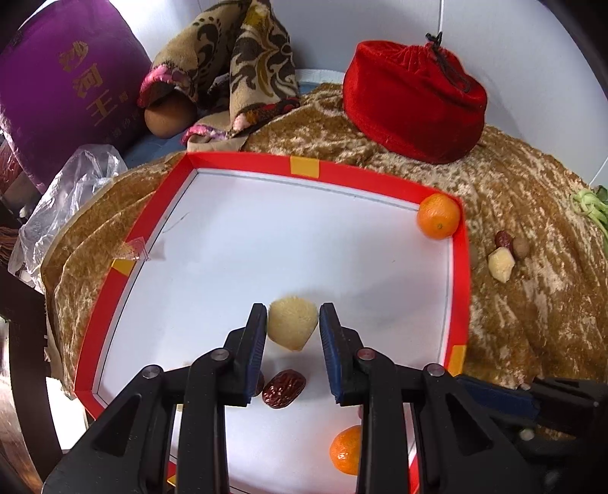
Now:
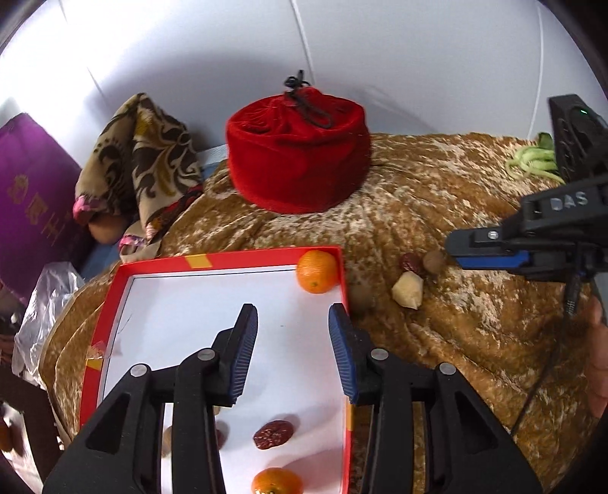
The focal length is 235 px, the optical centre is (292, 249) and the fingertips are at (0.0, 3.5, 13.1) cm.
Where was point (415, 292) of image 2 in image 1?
[508, 267]
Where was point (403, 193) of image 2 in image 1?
[500, 179]
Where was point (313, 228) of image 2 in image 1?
[425, 175]
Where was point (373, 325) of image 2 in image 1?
[471, 285]
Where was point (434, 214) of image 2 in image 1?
[521, 208]
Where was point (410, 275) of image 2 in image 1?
[507, 251]
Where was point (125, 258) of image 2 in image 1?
[195, 146]
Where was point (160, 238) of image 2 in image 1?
[248, 134]
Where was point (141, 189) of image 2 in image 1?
[240, 76]
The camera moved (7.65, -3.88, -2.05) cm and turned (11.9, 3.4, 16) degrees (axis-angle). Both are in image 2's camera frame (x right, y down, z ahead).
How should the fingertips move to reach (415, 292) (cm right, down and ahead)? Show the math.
Match in image 1: (508, 267)
Lens distortion: too large to triangulate
Depth: about 16.2 cm
Right of the camera: about 9.5 cm
Down from the camera: about 3.3 cm
From the fingertips = (right, down, depth) - fingertips = (9.5, 3.3, 16.2) - (0.0, 3.5, 13.1) = (9.5, -0.2, 3.1) cm
Would the fingertips close on that exact spot? no
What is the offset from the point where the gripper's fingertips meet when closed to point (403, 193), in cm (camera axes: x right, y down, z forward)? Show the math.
Match in image 1: (500, 179)
Lens distortion: too large to triangulate
Depth: about 22.6 cm
Right of the camera: about 11.9 cm
Down from the camera: about -5.9 cm
From the fingertips = (right, down, depth) - fingertips = (11.9, -5.9, 22.6) - (0.0, 3.5, 13.1) = (11.9, -9.4, 9.5) cm
Would the fingertips close on that exact spot? no
